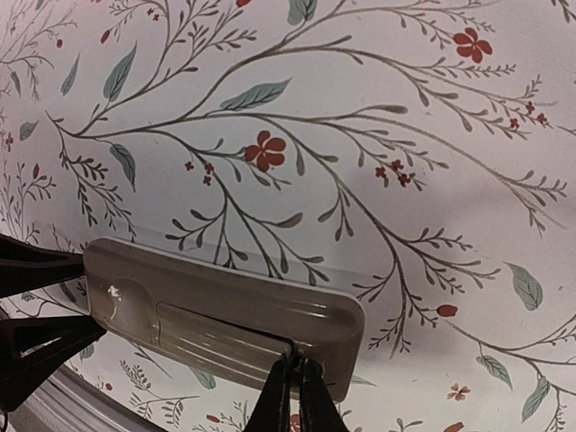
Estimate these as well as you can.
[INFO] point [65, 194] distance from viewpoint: 6 inches.
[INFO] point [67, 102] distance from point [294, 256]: 6 inches.
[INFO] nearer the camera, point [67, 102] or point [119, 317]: Point [119, 317].
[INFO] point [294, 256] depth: 5 inches.
